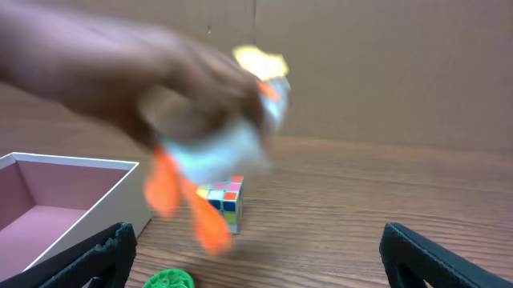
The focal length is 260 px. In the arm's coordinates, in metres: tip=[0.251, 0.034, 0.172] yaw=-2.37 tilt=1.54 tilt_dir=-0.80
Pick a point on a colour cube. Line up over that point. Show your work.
Colour cube: at (223, 200)
Spot straight below the gripper: below the image
Offset right in the image ≈ -0.040 m
Offset up in the image ≈ 0.194 m
Image right, in the arm's axes = (cos(yaw), sin(yaw)) = (cos(-2.37), sin(-2.37)) = (-0.717, -0.697)
Image up, in the arm's axes = (-sin(yaw), cos(yaw)) = (0.697, -0.717)
Move = offset right × image right + offset up × image up = -0.040 × (-0.717, -0.697) + 0.194 × (0.697, -0.717) = (0.164, -0.111) m
Target = tip + move = (0.251, 0.034) + (0.164, -0.111) = (0.415, -0.077) m
Length of the move = √(0.164² + (-0.111)²) = 0.198 m
Lined up before moving (within 0.02 m)? 0.198 ≥ 0.02, so no
